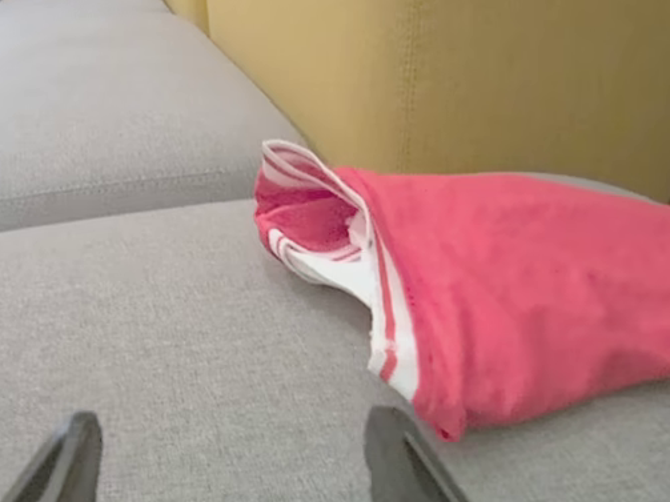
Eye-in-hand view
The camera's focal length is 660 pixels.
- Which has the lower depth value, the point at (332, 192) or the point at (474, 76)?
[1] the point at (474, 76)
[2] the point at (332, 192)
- [2]
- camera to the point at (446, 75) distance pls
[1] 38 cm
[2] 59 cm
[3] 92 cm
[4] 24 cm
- [2]
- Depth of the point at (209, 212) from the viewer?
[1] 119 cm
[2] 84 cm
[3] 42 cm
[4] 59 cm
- [3]
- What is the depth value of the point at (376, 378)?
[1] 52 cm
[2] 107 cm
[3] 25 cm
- [3]
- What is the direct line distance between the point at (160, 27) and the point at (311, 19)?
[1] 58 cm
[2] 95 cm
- [1]
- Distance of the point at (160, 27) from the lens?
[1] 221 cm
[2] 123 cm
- [2]
